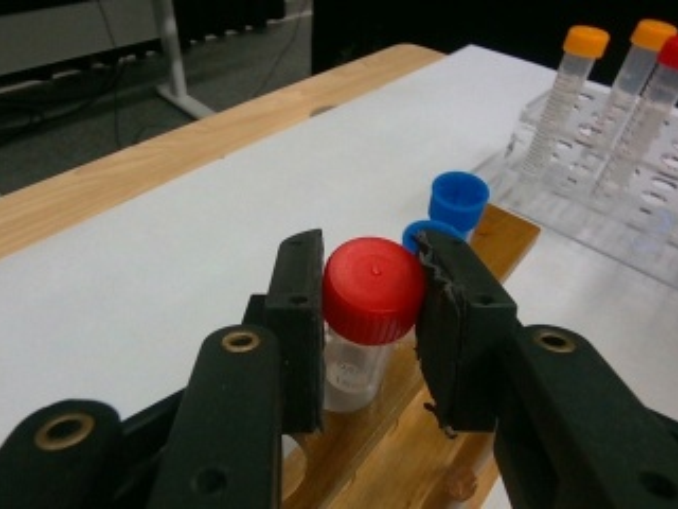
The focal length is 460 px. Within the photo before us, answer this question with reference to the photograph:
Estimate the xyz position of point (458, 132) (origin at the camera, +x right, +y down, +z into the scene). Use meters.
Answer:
(0.108, -0.110, 0.420)

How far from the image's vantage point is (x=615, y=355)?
246mm

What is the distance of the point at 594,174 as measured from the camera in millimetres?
285

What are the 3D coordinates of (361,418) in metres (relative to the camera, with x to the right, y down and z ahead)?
(0.005, 0.038, 0.107)

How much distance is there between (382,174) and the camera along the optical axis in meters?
0.359

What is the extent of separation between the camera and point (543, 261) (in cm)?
29.7

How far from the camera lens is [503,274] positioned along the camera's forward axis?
0.531 ft

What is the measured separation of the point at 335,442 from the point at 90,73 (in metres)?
2.211

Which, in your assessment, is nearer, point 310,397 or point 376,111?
point 310,397

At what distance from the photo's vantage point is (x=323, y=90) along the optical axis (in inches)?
20.30

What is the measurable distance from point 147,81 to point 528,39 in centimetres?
151.6

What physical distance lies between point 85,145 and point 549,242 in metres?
1.599

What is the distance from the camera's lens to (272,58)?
214.6cm

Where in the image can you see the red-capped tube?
[371, 289]

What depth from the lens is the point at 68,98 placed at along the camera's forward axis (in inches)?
67.51

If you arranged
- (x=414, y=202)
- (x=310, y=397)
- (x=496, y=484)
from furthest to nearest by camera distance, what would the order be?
(x=414, y=202) → (x=496, y=484) → (x=310, y=397)

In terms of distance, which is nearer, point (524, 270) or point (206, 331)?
point (206, 331)

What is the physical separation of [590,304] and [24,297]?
1.054 ft

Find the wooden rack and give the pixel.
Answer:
[386,446]
